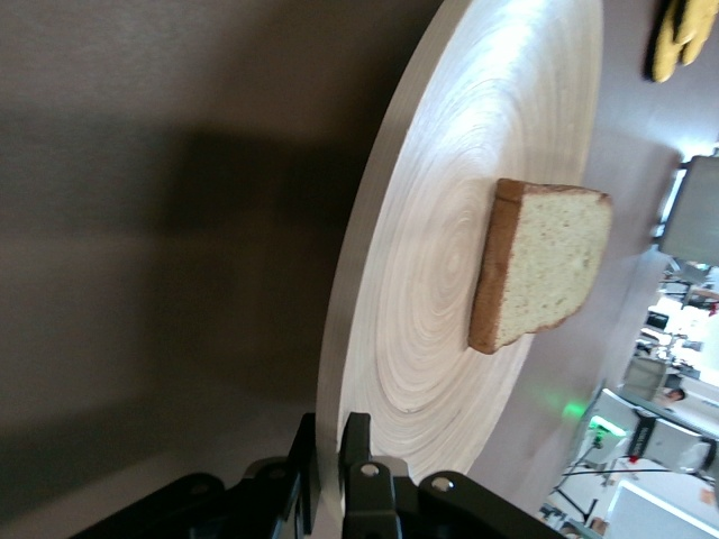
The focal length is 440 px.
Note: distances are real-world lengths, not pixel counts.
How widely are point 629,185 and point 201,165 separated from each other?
69.2 centimetres

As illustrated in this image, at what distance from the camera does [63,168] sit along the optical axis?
108mm

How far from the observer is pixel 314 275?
19.0 centimetres

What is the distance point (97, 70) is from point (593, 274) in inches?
13.39

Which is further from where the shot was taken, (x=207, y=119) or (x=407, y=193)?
(x=407, y=193)

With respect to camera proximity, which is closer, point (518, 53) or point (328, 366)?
point (328, 366)

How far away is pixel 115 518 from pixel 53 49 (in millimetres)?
109

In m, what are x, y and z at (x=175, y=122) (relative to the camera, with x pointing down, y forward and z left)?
(-0.044, 0.126, 0.054)

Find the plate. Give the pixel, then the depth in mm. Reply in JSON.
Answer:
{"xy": [427, 281], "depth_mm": 225}

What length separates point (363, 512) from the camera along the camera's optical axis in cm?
9.4

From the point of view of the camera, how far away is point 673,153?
0.888 m

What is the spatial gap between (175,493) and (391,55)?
0.176 meters

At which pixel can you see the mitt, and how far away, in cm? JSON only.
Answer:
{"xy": [679, 39], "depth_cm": 47.5}

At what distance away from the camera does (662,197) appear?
963 mm

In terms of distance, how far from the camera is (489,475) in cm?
55.3

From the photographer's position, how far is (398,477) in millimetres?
124

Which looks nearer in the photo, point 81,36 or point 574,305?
point 81,36

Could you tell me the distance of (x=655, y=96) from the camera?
590 millimetres

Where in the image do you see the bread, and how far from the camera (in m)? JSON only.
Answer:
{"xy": [545, 264], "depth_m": 0.278}

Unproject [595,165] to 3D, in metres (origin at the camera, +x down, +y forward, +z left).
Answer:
(-0.119, 0.474, -0.255)
